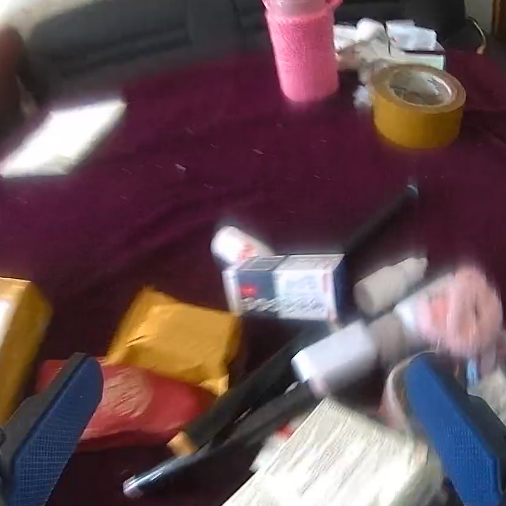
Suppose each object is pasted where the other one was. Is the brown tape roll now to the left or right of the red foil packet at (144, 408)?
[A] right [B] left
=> B
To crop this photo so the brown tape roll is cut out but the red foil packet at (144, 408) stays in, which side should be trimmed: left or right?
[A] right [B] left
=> A
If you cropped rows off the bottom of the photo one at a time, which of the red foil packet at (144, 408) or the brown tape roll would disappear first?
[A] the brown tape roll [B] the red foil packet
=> B
